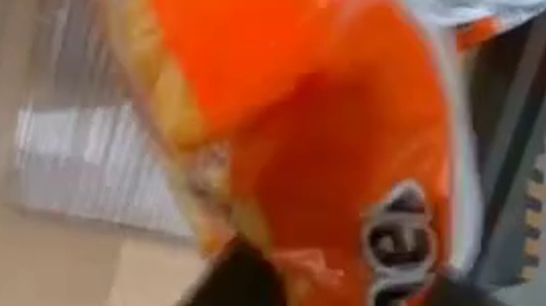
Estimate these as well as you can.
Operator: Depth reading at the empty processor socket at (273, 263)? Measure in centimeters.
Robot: empty processor socket not found
Operator: Need depth of the point at (82, 126) from the camera. Measure in centimeters.
Robot: 18.1
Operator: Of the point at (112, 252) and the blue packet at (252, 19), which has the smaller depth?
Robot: no blue packet in view
